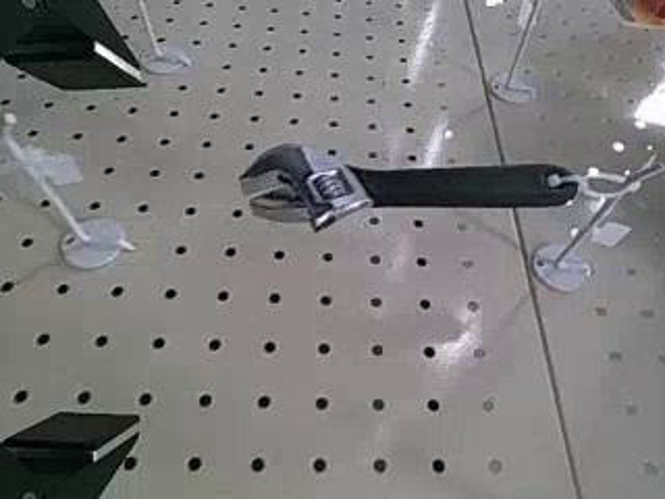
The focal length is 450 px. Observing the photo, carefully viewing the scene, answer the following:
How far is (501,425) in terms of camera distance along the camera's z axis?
22.6cm

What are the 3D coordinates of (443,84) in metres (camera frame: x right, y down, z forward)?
(0.093, -0.138, 0.370)

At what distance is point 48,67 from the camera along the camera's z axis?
122 mm

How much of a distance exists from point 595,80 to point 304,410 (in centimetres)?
37.8

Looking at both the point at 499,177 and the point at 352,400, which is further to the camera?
the point at 352,400

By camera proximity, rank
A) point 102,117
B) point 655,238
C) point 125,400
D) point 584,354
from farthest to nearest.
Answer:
point 102,117
point 655,238
point 584,354
point 125,400

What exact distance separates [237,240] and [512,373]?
176 mm

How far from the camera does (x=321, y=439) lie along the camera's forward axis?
21.9cm

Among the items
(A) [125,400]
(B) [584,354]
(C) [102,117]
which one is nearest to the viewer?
(A) [125,400]

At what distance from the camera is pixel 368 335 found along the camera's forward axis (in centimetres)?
24.8

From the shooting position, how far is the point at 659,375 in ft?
0.80

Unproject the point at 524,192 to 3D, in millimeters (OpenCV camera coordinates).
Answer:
(85, -25, 194)

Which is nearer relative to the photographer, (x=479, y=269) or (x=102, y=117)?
(x=479, y=269)

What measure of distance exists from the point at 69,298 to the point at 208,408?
0.10 metres

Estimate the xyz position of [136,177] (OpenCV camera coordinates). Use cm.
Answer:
(-12.7, -4.7, 29.9)

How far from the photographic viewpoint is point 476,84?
0.37 m

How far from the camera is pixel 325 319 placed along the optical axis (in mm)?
252

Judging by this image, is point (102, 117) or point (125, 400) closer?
point (125, 400)

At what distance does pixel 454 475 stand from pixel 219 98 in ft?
0.97

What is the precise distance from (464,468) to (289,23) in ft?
1.24

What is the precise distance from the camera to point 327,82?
0.36 metres

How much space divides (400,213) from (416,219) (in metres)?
0.01

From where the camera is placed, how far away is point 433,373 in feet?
0.78
